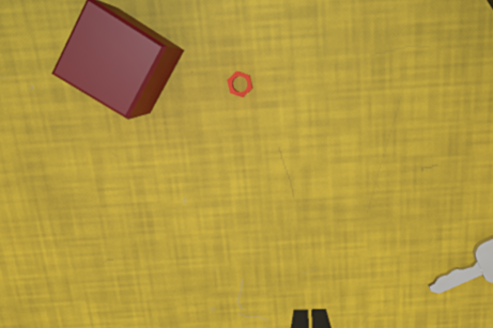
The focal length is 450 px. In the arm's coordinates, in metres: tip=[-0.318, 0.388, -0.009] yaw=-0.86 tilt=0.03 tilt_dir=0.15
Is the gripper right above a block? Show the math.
Block: at (117, 60)
Going straight down, the gripper lands at: (304, 257)
Error right in the picture ≈ -0.067 m
Error up in the picture ≈ 0.091 m
Picture right, in the arm's axes = (cos(yaw), sin(yaw)) = (cos(-0.86), sin(-0.86)) = (0.652, -0.758)
Picture up, in the arm's axes = (-sin(yaw), cos(yaw)) = (0.758, 0.652)
Move = error right × picture right + error up × picture up = -0.067 × (0.652, -0.758) + 0.091 × (0.758, 0.652) = (0.025, 0.110) m
New position = tip + move = (-0.318, 0.388) + (0.025, 0.110) = (-0.293, 0.498) m
Distance to move = √(0.025² + 0.110²) = 0.113 m
Lined up (within 0.02 m)? 0.113 ≥ 0.02, so no
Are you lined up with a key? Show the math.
Key: at (488, 262)
Going straight down, the gripper lands at: (304, 257)
Error right in the picture ≈ 0.087 m
Error up in the picture ≈ -0.002 m
Picture right, in the arm's axes = (cos(yaw), sin(yaw)) = (cos(-0.86), sin(-0.86)) = (0.652, -0.758)
Picture up, in the arm's axes = (-sin(yaw), cos(yaw)) = (0.758, 0.652)
Move = error right × picture right + error up × picture up = 0.087 × (0.652, -0.758) + (-0.002) × (0.758, 0.652) = (0.055, -0.067) m
New position = tip + move = (-0.318, 0.388) + (0.055, -0.067) = (-0.263, 0.321) m
Distance to move = √(0.055² + (-0.067)²) = 0.087 m
Lined up (within 0.02 m)? 0.087 ≥ 0.02, so no
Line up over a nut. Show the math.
Nut: at (232, 87)
Going straight down, the gripper lands at: (304, 257)
Error right in the picture ≈ -0.029 m
Error up in the picture ≈ 0.081 m
Picture right, in the arm's axes = (cos(yaw), sin(yaw)) = (cos(-0.86), sin(-0.86)) = (0.652, -0.758)
Picture up, in the arm's axes = (-sin(yaw), cos(yaw)) = (0.758, 0.652)
Move = error right × picture right + error up × picture up = -0.029 × (0.652, -0.758) + 0.081 × (0.758, 0.652) = (0.042, 0.075) m
New position = tip + move = (-0.318, 0.388) + (0.042, 0.075) = (-0.276, 0.463) m
Distance to move = √(0.042² + 0.075²) = 0.086 m
Lined up before moving (within 0.02 m)? 0.086 ≥ 0.02, so no
